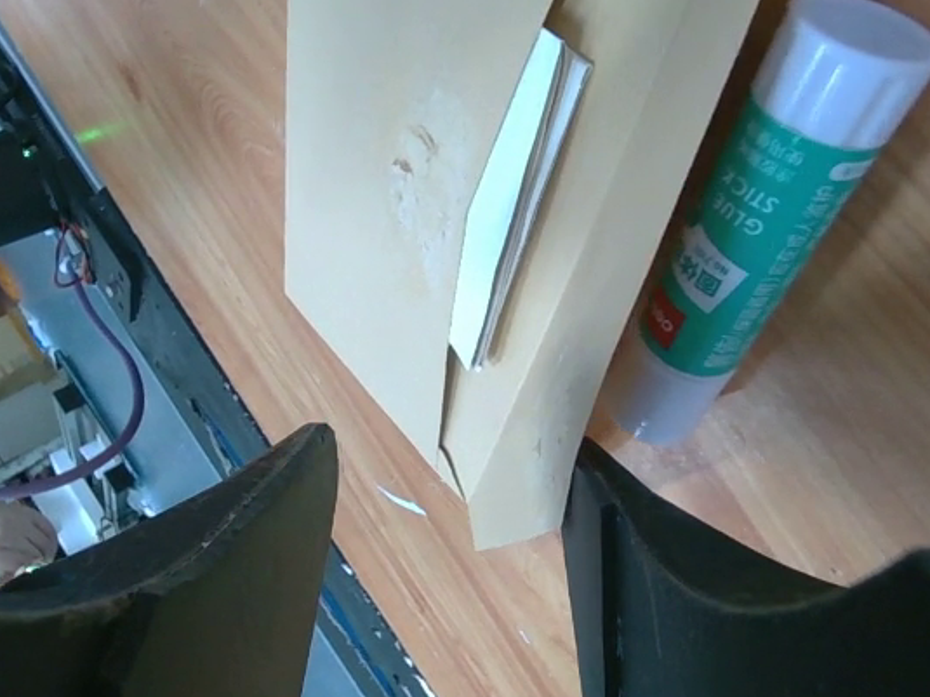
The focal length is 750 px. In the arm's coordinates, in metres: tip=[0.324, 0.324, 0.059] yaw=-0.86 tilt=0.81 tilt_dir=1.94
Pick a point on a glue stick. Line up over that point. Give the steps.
Glue stick: at (852, 61)
Going straight down, the gripper lands at: (587, 350)
Offset right in the picture ≈ 0.049 m
Offset up in the picture ≈ 0.078 m
Picture right, in the arm's axes = (cos(yaw), sin(yaw)) = (cos(-0.86), sin(-0.86)) = (0.652, -0.758)
Picture up, in the arm's axes = (-sin(yaw), cos(yaw)) = (0.758, 0.652)
Move = offset right × picture right + offset up × picture up = 0.049 × (0.652, -0.758) + 0.078 × (0.758, 0.652) = (0.091, 0.014) m
Target = tip + move = (0.324, 0.324) + (0.091, 0.014) = (0.415, 0.338) m
Distance to move = √(0.091² + 0.014²) = 0.092 m
Lined up already (within 0.02 m)? 0.092 ≥ 0.02, so no
